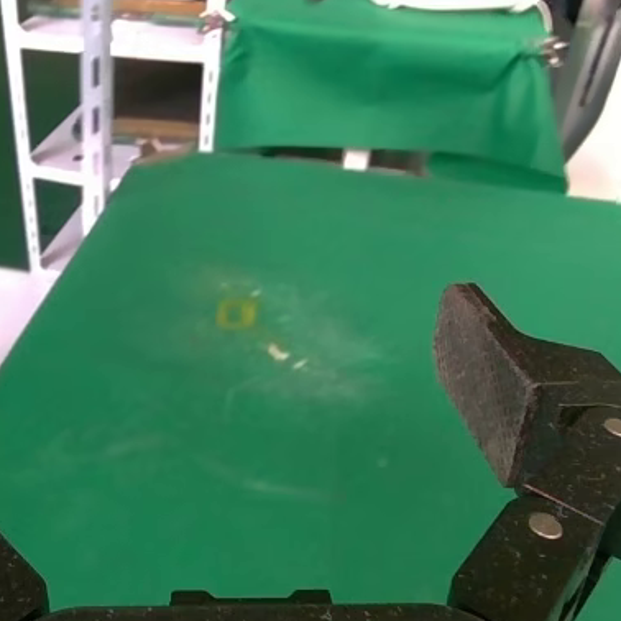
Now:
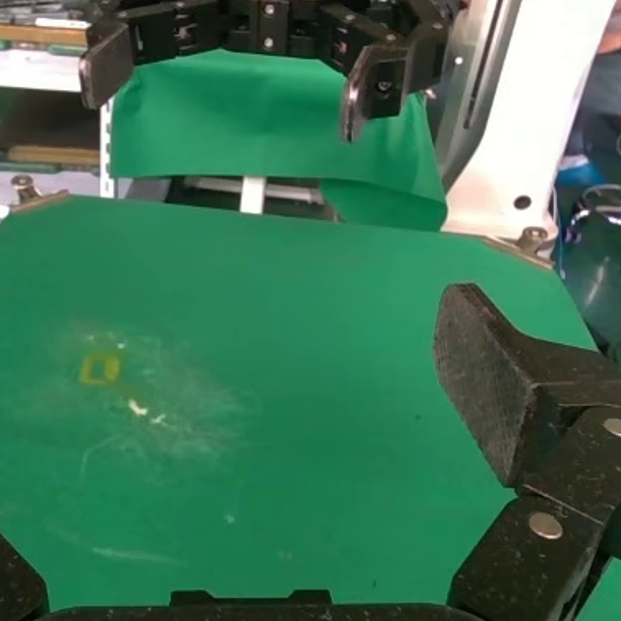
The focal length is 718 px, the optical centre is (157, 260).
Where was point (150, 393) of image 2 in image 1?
[289, 339]
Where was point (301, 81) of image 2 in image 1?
[415, 48]
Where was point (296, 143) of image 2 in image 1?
[405, 114]
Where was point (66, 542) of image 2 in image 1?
[216, 475]
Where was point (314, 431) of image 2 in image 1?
hidden
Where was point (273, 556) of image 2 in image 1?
[429, 501]
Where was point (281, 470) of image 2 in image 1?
[431, 419]
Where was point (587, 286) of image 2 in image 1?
out of view
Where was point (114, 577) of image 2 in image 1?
[267, 510]
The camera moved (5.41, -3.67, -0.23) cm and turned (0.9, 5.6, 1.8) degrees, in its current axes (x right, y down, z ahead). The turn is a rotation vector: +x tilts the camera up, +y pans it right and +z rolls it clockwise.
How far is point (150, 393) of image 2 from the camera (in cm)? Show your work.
Match in image 1: (289, 339)
Lens distortion: small
Corrected for the turn = (289, 339) rotated by (-0.9, -5.6, -1.8) degrees = (220, 346)
Disparity in x = 220 - 150 = 70 px
Pixels from centre = 220 - 157 = 63 px
Depth = (focal length * move right - pixels from centre * move ahead) / disparity = (718 * 5.41 - 63 * (-0.23)) / 70 = (3884.38 - (-14.49)) / 70 = 3898.87 / 70 = 55.7 cm
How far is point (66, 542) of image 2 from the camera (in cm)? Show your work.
Match in image 1: (216, 475)
Lens distortion: small
Corrected for the turn = (216, 475) rotated by (-0.9, -5.6, -1.8) degrees = (153, 486)
Disparity in x = 153 - 66 = 87 px
Pixels from centre = 153 - 157 = -4 px
Depth = (focal length * move right - pixels from centre * move ahead) / disparity = (718 * 5.41 - (-4) * (-0.23)) / 87 = (3884.38 - 0.92) / 87 = 3883.46 / 87 = 44.6 cm
